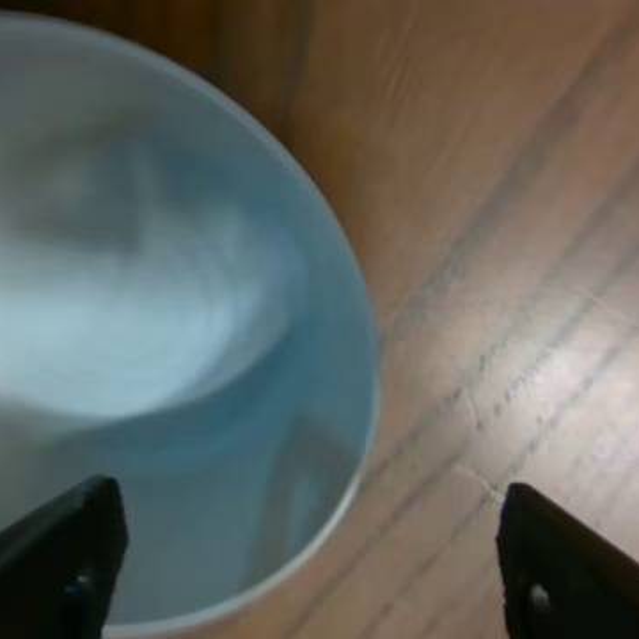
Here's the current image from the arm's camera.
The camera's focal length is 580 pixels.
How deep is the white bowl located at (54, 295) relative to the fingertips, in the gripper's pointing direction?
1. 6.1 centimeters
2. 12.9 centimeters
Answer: 1
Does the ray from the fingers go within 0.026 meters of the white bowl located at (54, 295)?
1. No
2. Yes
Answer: 1
